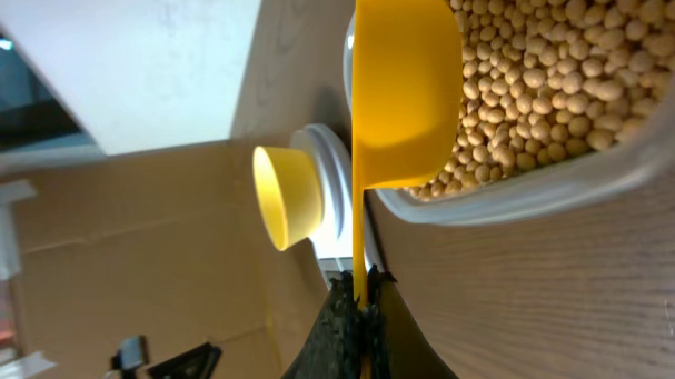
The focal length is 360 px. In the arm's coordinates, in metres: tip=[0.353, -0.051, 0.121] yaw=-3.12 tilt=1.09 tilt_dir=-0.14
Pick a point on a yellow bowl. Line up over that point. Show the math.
Yellow bowl: at (287, 183)
Going straight down, the gripper lands at: (630, 216)
Gap right in the picture ~ -0.260 m
Gap up in the picture ~ -0.046 m (measured parallel to the ground, though from here the point appears above the landing spot)
Picture right, in the arm's axes = (cos(yaw), sin(yaw)) = (cos(-3.12), sin(-3.12)) = (-1.000, -0.022)
Picture up, in the arm's axes = (-sin(yaw), cos(yaw)) = (0.022, -1.000)
Move = gap right * picture right + gap up * picture up = -0.260 * (-1.000, -0.022) + (-0.046) * (0.022, -1.000) = (0.259, 0.052) m
Target = tip + move = (0.353, -0.051) + (0.259, 0.052) = (0.612, 0.001) m
Length of the move = sqrt(0.259**2 + 0.052**2) = 0.264 m
Lined up to begin with (within 0.02 m)? 0.264 >= 0.02, so no
